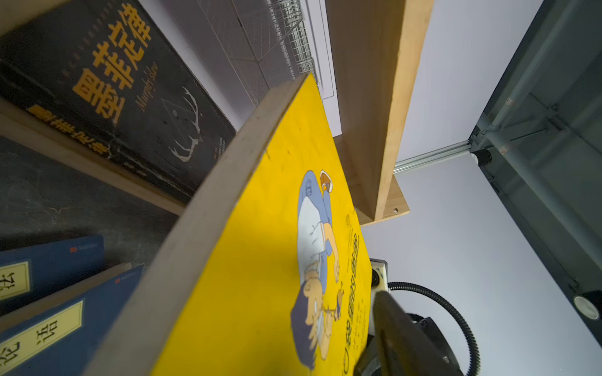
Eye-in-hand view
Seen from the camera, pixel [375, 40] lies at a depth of 146 mm.
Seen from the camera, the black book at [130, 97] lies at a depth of 163 mm.
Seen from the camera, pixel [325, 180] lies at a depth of 133 mm.
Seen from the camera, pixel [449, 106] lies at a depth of 680 mm.
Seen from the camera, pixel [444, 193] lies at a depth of 811 mm.
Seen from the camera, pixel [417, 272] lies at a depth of 727 mm.
